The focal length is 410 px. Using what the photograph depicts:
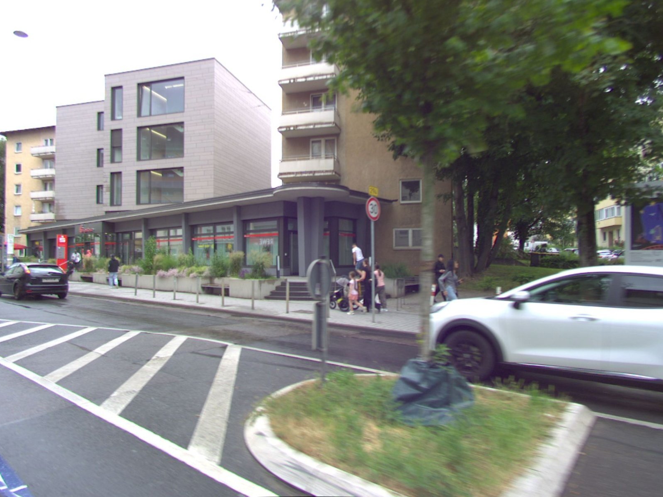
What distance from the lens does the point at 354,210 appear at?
74.3 ft

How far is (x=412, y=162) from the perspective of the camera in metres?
23.6

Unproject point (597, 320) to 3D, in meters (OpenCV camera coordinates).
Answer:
(2.89, 0.76, 4.65)

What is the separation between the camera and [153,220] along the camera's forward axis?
1133 inches

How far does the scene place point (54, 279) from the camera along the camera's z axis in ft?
50.6

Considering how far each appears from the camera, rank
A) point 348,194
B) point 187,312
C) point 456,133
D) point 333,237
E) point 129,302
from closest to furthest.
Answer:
point 456,133
point 187,312
point 129,302
point 348,194
point 333,237

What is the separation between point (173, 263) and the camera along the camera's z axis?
2087cm

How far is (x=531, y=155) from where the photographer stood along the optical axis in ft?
60.1

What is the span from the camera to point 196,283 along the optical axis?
1851 centimetres

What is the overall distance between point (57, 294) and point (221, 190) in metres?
18.1

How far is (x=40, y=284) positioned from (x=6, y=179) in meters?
57.1

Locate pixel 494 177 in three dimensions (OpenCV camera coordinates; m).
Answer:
(7.21, -3.08, 18.69)

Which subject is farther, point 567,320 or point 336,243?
point 336,243

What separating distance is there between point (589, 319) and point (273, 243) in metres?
18.8

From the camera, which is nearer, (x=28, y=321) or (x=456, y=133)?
(x=456, y=133)

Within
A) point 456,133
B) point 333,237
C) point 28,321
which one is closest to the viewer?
point 456,133

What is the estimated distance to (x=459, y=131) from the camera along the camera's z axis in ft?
10.9

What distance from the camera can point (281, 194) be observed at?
1938 centimetres

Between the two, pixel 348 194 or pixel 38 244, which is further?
pixel 38 244

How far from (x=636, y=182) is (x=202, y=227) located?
72.2ft

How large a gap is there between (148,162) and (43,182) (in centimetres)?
2933

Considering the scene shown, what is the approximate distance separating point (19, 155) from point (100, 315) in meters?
56.2

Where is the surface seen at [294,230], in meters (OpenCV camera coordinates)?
(-1.99, -0.91, 22.05)
